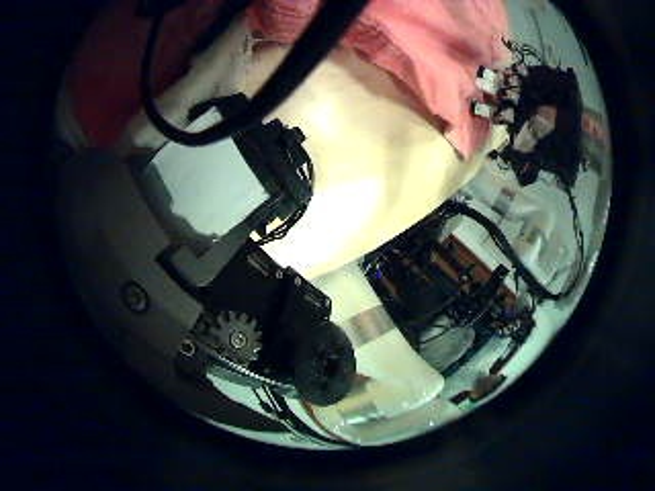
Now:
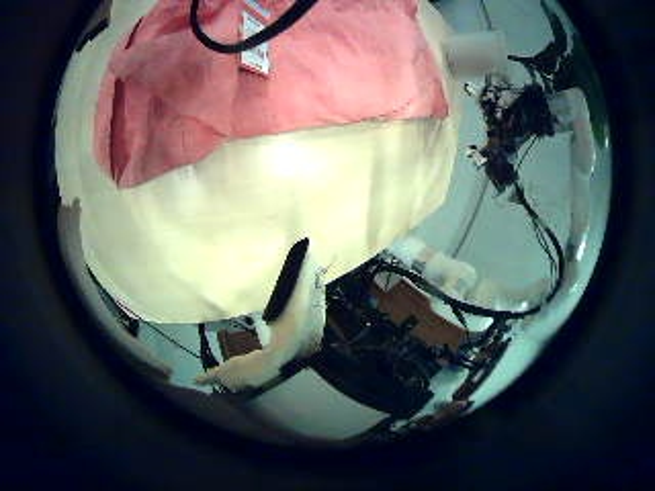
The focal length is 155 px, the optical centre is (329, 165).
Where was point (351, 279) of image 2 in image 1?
[422, 226]
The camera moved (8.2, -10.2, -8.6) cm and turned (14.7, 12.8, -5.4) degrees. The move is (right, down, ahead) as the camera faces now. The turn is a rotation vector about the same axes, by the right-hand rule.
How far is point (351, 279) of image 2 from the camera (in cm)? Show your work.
Match in image 1: (422, 226)
Lens distortion: too large to triangulate
Depth by eye ≈ 44.7 cm
